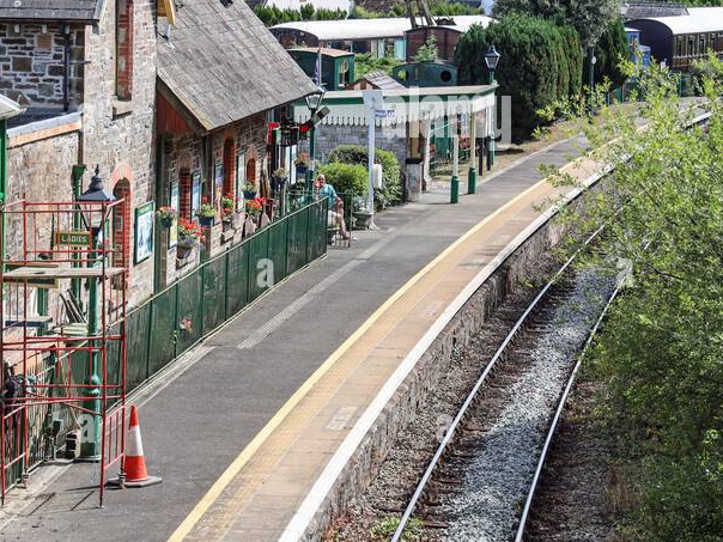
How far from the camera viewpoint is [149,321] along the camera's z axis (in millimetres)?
22512

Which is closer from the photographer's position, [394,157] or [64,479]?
[64,479]

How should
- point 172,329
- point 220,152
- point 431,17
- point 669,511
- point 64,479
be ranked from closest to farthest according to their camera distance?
point 669,511 < point 64,479 < point 172,329 < point 220,152 < point 431,17

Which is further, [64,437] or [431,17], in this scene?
[431,17]

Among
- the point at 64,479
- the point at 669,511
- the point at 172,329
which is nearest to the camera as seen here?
the point at 669,511

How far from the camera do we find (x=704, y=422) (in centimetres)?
1781

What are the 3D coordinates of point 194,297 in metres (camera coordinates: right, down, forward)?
(-2.60, 0.40, 24.95)

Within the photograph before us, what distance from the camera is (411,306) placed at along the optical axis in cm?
2818

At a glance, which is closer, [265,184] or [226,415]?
[226,415]

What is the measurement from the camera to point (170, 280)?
27764mm

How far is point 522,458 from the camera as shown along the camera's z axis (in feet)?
71.1

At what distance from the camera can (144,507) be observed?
17.4 metres

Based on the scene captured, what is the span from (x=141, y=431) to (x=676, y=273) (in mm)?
7043

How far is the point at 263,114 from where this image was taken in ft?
113

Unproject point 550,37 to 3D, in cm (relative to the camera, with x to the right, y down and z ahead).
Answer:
(637, -789, 5282)

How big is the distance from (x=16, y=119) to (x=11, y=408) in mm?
5195

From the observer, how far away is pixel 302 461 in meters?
18.9

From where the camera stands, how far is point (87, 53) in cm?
2330

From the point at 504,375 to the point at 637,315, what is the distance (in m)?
8.07

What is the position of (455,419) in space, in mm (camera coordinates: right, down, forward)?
(1377, 2163, 23197)

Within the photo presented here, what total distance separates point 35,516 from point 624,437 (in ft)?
28.0

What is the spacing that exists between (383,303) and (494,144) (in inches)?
947

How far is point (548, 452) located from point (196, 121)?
29.5ft
